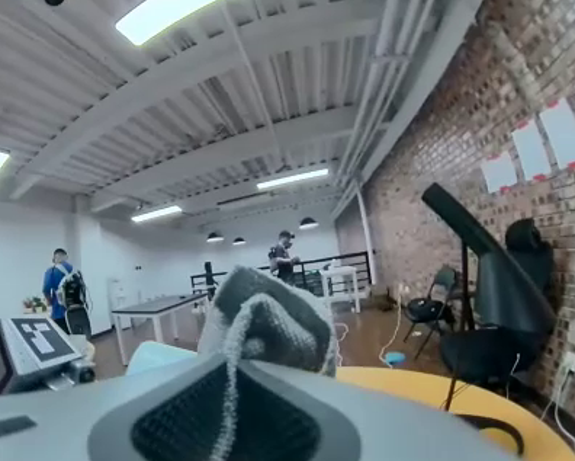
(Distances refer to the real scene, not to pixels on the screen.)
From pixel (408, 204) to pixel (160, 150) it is 3.57 m.
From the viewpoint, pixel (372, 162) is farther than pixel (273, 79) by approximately 1.65 m.
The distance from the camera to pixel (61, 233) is 2.72 m.
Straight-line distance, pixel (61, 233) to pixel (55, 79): 3.13 m.
